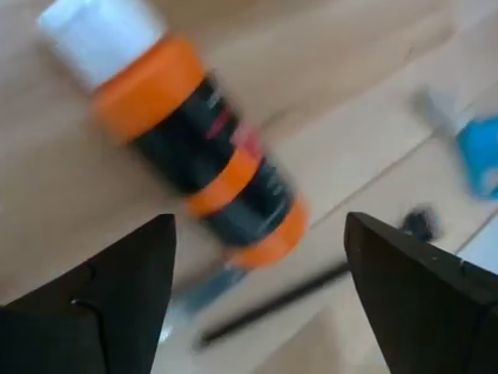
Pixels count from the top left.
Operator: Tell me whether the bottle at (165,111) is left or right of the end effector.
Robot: left
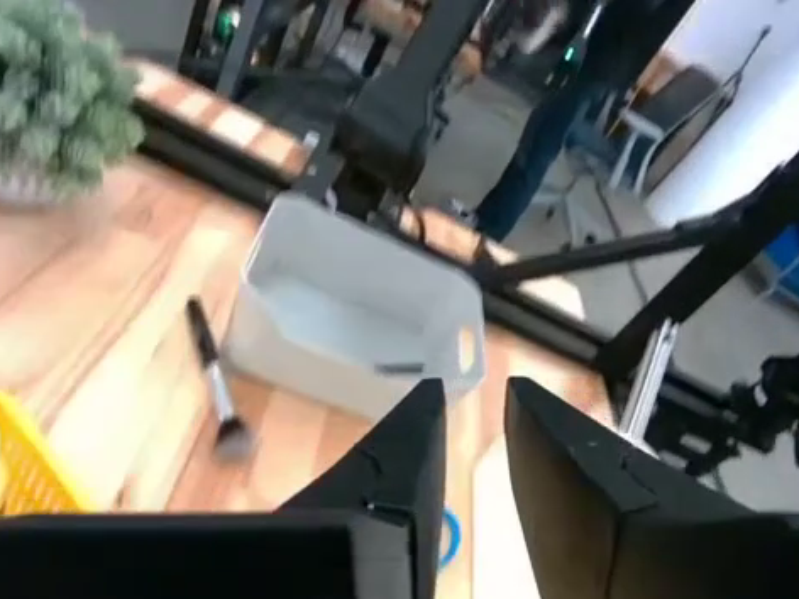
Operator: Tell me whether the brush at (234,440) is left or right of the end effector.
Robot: left
